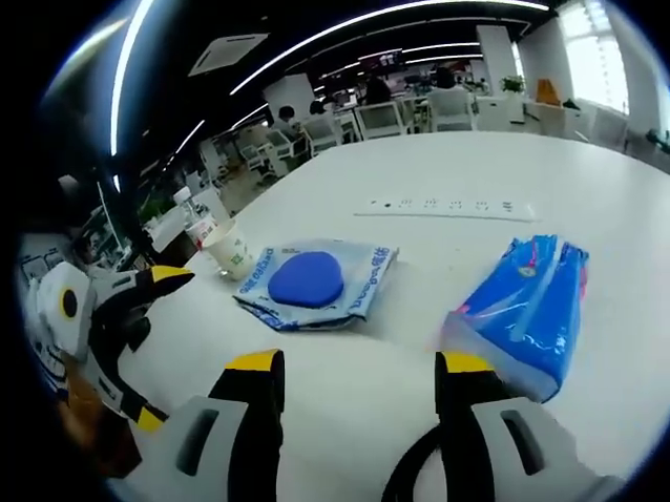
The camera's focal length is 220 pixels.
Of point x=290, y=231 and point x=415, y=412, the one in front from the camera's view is point x=415, y=412.
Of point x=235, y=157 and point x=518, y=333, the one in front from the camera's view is point x=518, y=333.
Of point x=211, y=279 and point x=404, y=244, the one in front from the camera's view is point x=404, y=244.
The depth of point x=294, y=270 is 29 cm.
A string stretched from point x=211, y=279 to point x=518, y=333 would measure 47 cm.
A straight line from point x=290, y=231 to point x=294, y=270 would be 15 cm long.
